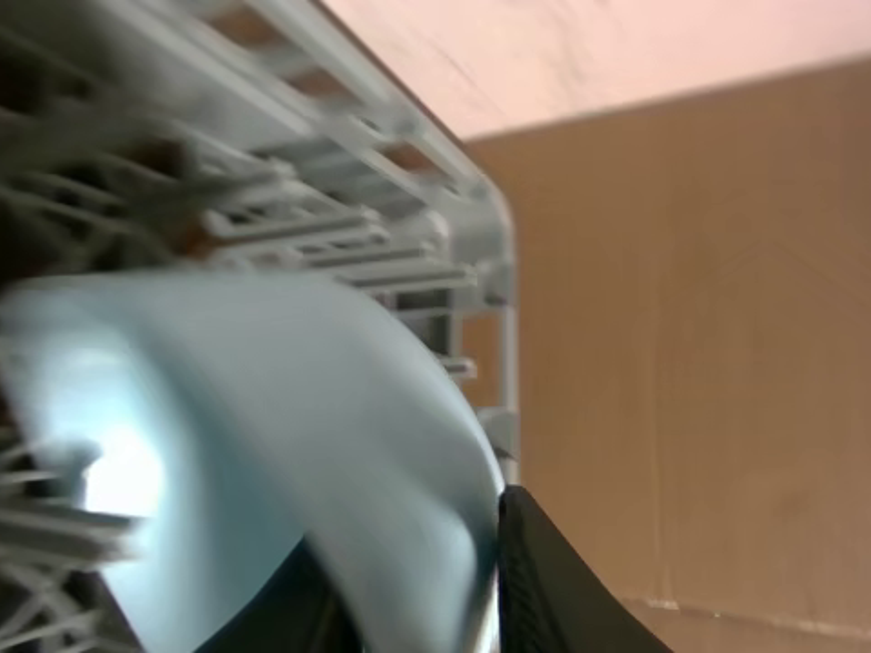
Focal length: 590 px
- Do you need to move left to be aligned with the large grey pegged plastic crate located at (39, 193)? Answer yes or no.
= Yes.
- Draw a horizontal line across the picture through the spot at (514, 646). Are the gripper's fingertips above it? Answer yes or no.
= Yes.
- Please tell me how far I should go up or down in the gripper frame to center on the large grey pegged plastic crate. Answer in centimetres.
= up by 3.0
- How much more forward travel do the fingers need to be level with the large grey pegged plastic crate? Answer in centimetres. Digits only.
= 12.3
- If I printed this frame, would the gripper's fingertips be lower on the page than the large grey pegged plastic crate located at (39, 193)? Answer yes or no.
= Yes.
